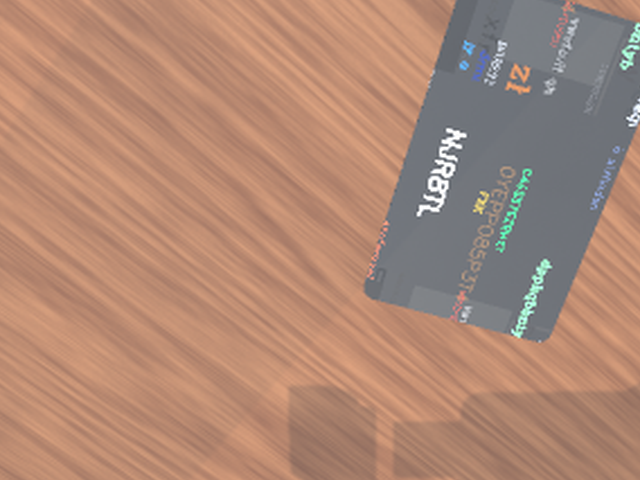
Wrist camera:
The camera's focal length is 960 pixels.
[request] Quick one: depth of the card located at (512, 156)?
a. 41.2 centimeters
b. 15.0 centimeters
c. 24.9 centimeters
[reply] c
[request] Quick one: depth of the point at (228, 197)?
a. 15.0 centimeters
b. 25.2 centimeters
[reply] b
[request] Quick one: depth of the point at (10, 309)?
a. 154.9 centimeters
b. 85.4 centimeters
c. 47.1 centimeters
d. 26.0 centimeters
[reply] d
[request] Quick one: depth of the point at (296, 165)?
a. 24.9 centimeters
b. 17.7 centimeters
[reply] a
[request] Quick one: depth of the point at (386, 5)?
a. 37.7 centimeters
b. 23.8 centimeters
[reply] b
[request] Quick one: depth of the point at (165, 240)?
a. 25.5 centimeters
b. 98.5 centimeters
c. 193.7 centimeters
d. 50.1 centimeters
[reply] a
